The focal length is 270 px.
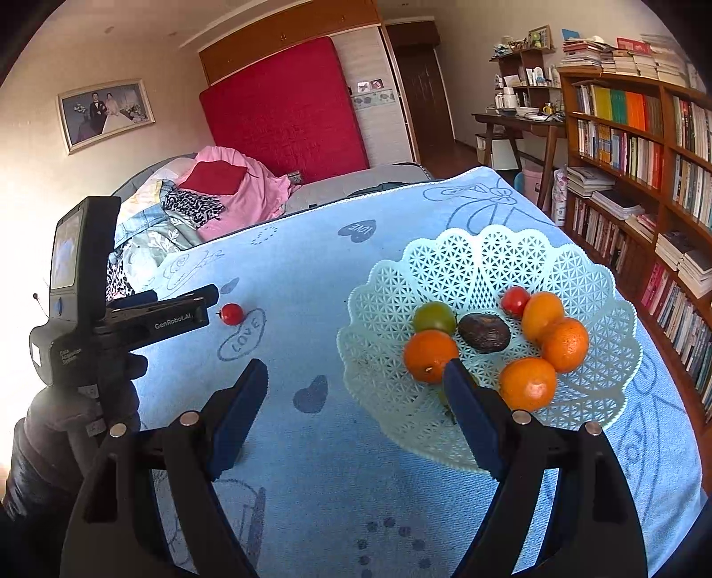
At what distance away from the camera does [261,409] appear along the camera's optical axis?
0.22 metres

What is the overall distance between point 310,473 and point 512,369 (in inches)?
6.18

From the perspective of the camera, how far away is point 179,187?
147.4 cm

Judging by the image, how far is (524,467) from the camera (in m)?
0.05

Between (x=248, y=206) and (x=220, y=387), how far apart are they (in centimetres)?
153.5

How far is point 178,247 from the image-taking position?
982mm

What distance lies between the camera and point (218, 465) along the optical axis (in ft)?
0.20

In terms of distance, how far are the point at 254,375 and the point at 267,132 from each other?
132.65 inches

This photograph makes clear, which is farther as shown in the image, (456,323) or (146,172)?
(146,172)

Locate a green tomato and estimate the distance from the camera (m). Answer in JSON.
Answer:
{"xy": [435, 316], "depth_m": 0.202}

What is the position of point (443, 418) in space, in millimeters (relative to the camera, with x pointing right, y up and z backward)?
(58, -80, -154)

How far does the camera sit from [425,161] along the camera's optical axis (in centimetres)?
359.3

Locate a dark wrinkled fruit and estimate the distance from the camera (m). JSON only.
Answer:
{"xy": [484, 333], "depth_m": 0.180}

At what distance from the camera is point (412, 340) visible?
0.19 m

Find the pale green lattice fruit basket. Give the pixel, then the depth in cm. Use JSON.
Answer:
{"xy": [490, 262], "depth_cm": 23.8}

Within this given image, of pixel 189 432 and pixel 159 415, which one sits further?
pixel 159 415

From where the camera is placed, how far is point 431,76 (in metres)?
3.89

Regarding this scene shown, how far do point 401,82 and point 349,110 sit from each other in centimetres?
85.2

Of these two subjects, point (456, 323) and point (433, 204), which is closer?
point (456, 323)

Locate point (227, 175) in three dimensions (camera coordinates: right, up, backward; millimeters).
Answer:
(-897, 830, -1689)

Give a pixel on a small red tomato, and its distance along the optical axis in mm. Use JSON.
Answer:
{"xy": [515, 300], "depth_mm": 202}
